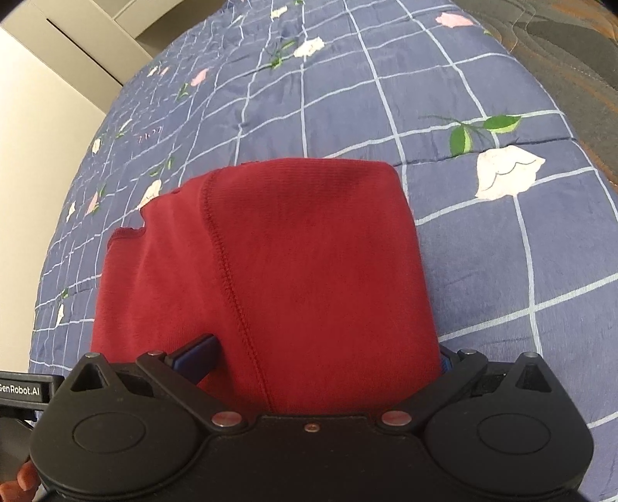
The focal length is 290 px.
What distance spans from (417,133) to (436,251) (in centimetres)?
8.5

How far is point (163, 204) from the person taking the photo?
18.2 cm

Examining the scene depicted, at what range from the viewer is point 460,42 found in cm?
17.6

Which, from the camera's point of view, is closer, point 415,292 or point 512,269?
point 415,292

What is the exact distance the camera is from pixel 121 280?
193 millimetres

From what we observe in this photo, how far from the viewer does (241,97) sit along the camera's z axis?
274mm

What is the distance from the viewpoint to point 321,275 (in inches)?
4.23

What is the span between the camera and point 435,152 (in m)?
0.160

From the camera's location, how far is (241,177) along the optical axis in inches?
4.86

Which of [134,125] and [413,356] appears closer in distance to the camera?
[413,356]

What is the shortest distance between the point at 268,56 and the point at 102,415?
0.392m

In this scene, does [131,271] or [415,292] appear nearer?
[415,292]

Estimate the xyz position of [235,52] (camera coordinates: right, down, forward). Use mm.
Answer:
(-127, -344, 357)

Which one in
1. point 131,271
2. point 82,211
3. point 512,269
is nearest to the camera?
point 512,269

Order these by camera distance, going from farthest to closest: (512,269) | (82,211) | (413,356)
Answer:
(82,211) > (512,269) > (413,356)

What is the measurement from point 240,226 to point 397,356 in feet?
0.263

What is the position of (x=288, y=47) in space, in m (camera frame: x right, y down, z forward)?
(-0.032, -0.277, 0.287)

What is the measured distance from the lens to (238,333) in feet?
0.380

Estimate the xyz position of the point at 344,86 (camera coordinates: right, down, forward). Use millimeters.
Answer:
(26, -155, 212)

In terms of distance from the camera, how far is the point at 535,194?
12.3 cm

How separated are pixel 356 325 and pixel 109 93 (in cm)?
197.0

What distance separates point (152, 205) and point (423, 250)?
0.191 m

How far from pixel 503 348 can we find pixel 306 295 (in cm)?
9.5
